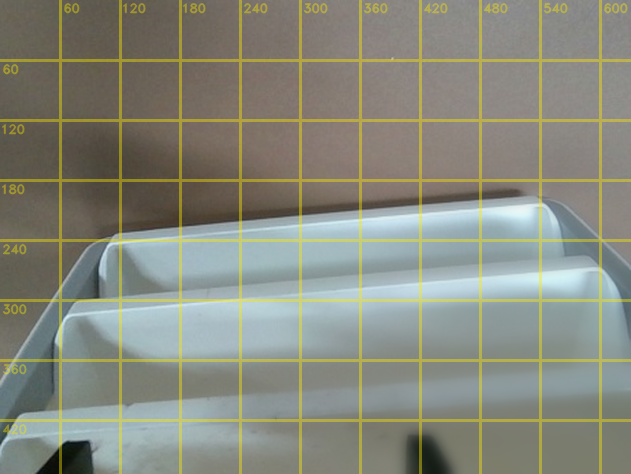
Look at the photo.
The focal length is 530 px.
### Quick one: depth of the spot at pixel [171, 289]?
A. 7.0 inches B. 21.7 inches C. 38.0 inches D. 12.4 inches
D

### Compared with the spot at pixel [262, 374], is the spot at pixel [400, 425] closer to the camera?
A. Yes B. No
A

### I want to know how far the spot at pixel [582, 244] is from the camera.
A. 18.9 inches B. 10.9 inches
B

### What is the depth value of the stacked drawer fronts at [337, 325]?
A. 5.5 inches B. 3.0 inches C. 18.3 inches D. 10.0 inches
D

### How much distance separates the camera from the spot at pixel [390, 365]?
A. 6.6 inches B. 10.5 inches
B

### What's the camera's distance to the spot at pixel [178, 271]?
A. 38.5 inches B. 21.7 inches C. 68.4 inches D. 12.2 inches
D

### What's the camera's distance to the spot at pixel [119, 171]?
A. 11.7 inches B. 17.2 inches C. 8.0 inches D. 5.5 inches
A

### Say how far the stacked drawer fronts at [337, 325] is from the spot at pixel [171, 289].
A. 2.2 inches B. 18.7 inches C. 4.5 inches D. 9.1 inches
C

